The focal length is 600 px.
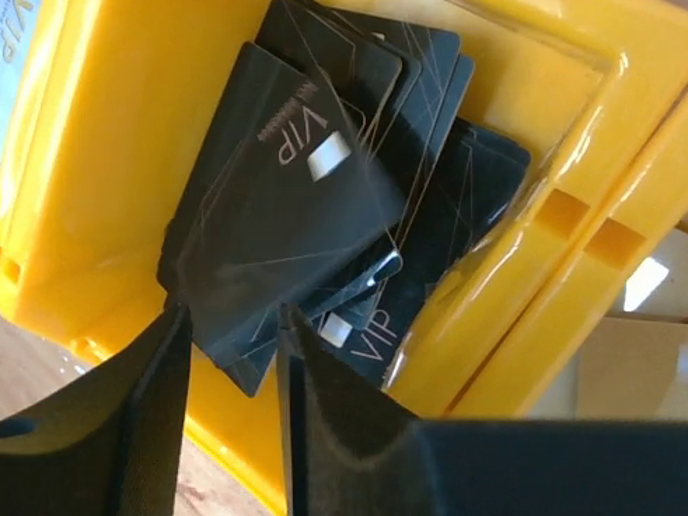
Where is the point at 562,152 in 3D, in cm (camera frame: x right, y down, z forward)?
(3.7, -1.8, 10.8)

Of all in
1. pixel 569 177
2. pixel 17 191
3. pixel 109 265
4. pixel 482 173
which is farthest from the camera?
pixel 109 265

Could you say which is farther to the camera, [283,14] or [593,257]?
[283,14]

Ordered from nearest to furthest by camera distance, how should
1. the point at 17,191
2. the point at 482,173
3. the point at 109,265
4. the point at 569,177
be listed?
the point at 569,177
the point at 17,191
the point at 482,173
the point at 109,265

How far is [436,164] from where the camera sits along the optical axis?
176 millimetres

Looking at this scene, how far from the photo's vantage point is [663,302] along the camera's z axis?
6.56 inches

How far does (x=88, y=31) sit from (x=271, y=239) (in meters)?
0.08

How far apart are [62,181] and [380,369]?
0.377 ft

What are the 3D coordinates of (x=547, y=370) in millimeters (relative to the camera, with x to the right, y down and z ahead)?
(36, 20, 116)

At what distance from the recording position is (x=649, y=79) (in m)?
0.10

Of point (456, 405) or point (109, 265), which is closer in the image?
point (456, 405)

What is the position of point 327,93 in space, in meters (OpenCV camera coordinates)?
(-0.005, -0.047, 0.173)

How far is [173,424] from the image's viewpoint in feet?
0.36

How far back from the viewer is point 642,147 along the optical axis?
103mm

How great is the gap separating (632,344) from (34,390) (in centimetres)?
26.7

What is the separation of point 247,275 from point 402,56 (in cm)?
8.3

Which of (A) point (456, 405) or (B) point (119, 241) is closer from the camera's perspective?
(A) point (456, 405)

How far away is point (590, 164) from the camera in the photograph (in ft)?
0.34

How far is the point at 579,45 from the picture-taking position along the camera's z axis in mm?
103

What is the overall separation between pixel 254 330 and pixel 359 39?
3.86 inches

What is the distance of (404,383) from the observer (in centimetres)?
12.7

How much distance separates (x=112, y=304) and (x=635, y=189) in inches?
6.80

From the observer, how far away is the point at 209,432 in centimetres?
19.5
